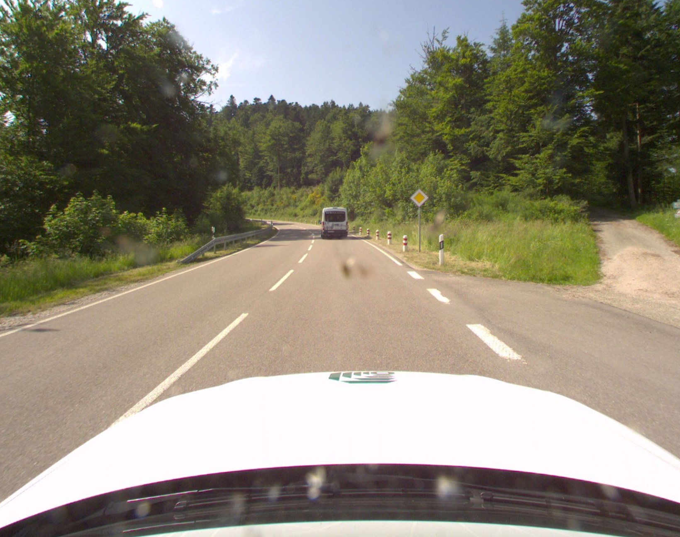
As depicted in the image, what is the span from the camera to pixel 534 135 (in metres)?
33.7

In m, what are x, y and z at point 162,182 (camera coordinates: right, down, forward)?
(-17.53, -8.50, 39.90)

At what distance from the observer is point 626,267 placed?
1276 centimetres

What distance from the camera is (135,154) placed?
121ft

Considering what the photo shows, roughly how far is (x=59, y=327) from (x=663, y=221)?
27639mm

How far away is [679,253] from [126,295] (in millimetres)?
19135

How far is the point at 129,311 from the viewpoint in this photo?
775 centimetres

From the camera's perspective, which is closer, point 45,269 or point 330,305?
point 330,305

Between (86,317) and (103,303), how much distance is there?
4.41ft

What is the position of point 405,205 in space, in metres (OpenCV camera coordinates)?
(5.61, -5.42, 34.08)

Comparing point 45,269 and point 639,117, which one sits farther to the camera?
point 639,117

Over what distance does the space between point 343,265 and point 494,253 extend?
5.12 m

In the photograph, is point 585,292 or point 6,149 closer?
point 585,292

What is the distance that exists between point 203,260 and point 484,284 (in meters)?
11.7

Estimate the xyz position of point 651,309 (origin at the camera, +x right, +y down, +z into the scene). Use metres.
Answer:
(5.76, 0.74, 7.37)

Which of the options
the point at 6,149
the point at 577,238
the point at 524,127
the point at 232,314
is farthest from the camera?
the point at 524,127

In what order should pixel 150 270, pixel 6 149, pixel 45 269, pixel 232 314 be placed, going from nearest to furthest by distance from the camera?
pixel 232 314
pixel 45 269
pixel 150 270
pixel 6 149

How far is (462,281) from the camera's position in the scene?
9.82 metres

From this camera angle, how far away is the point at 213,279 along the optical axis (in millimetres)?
11482

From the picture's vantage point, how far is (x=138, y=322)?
22.2ft

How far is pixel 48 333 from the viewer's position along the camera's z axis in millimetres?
6380

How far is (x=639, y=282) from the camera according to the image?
1034cm

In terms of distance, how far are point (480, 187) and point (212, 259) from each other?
30745 millimetres
